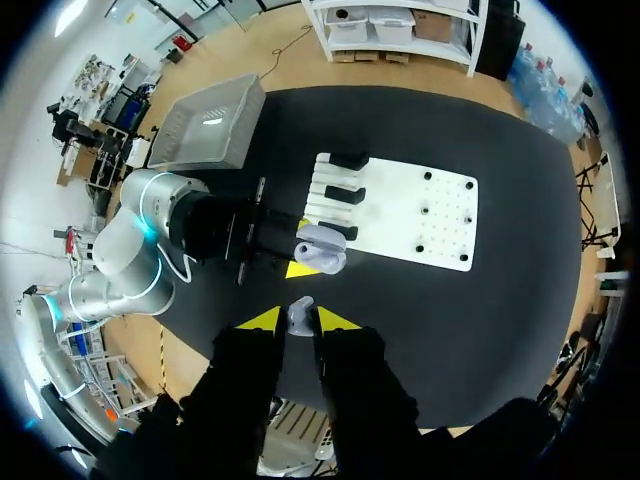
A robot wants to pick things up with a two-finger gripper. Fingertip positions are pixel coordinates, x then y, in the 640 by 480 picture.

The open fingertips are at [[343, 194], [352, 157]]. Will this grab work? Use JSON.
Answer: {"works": false, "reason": "blocked"}

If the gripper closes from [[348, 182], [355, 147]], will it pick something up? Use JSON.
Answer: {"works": true}

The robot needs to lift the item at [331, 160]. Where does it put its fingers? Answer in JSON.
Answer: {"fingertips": [[348, 176], [352, 151]]}

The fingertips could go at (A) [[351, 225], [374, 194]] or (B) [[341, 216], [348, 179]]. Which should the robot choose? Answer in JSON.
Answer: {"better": "B", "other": "blocked"}

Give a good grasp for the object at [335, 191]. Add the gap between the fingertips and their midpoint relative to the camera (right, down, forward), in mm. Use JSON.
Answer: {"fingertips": [[344, 209], [348, 185]], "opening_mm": 41, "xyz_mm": [63, -58, 332]}

